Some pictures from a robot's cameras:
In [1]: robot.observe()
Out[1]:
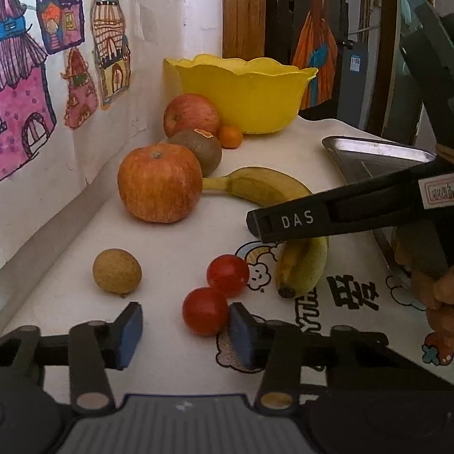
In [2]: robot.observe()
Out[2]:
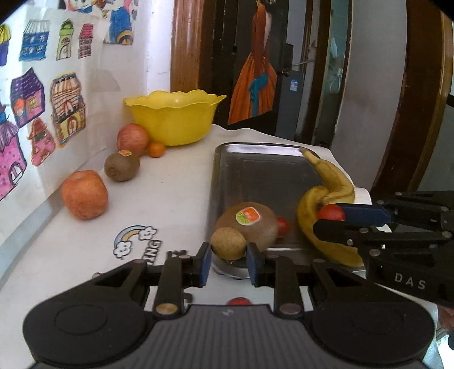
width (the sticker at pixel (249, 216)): 2.1 cm
